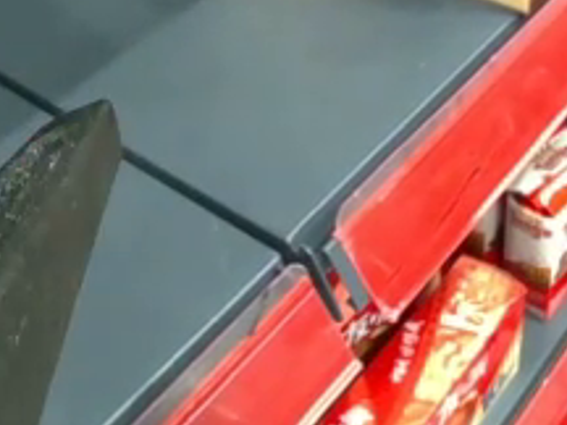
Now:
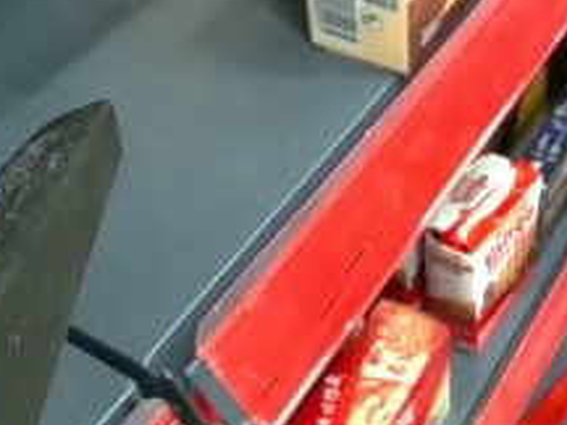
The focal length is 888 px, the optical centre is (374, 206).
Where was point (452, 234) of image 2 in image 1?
[534, 198]
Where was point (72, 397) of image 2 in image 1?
[224, 263]
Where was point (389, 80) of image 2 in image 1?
[509, 17]
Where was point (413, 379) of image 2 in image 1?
[489, 331]
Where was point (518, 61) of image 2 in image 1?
out of view
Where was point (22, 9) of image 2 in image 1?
out of view
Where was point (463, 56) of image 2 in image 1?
out of view
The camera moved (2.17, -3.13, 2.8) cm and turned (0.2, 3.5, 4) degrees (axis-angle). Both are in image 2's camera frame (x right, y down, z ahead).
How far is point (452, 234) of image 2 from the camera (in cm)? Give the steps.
Same point in image 1: (534, 198)
Lens distortion: small
Corrected for the turn = (534, 198) rotated by (-0.2, -3.5, -4) degrees = (478, 192)
Disparity in y = 192 - 234 = -42 px
Pixels from centre = 192 - 206 = -14 px
Depth = (focal length * move down - pixels from centre * move ahead) / disparity = (888 * (-3.13) - (-14) * 2.8) / (-42) = (-2779.44 - (-39.2)) / (-42) = -2740.24 / (-42) = 65.2 cm
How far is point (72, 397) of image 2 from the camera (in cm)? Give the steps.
Same point in image 1: (224, 263)
Lens distortion: small
Corrected for the turn = (224, 263) rotated by (-0.2, -3.5, -4) degrees = (172, 279)
Disparity in y = 279 - 397 = -118 px
Pixels from centre = 279 - 206 = 73 px
Depth = (focal length * move down - pixels from centre * move ahead) / disparity = (888 * (-3.13) - 73 * 2.8) / (-118) = (-2779.44 - 204.4) / (-118) = -2983.84 / (-118) = 25.3 cm
